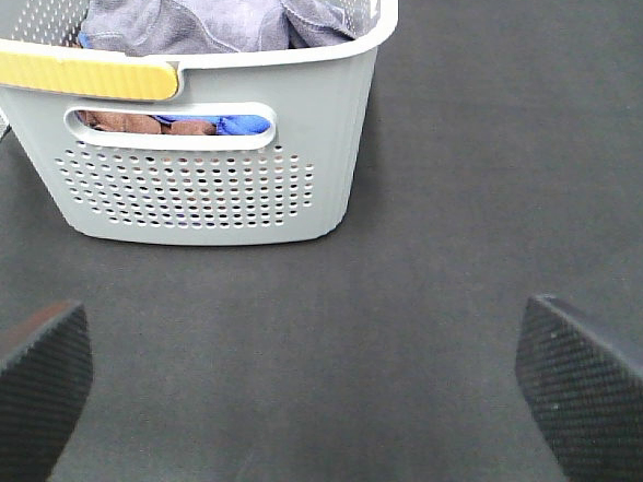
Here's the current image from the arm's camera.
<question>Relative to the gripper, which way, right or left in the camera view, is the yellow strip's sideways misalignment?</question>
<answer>left</answer>
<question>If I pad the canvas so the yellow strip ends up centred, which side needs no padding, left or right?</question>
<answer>right</answer>
